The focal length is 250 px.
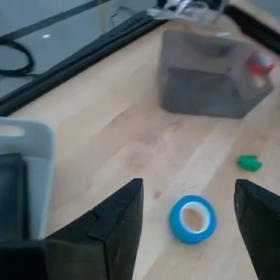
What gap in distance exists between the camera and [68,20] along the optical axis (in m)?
1.99

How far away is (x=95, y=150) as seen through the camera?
39.2cm

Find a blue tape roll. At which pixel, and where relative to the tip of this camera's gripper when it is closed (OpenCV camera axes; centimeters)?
(194,219), offset (5.8, 9.5, 24.8)

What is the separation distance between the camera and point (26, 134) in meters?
0.32

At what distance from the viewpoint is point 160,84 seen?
46.5 cm

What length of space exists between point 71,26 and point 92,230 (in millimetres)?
2142

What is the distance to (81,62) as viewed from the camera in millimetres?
466

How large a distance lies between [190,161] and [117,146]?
121 mm

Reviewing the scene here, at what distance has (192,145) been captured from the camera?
0.43 metres

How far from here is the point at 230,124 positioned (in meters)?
0.47

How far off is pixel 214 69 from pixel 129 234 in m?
0.52

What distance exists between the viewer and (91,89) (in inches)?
17.92

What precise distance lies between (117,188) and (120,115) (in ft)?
0.43

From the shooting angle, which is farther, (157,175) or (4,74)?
(4,74)

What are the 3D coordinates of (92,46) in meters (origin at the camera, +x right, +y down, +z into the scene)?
(-0.090, -0.181, 0.499)

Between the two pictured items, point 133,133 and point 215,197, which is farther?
point 133,133

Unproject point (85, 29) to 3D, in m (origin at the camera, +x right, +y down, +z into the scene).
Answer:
(-0.407, -0.838, 1.966)
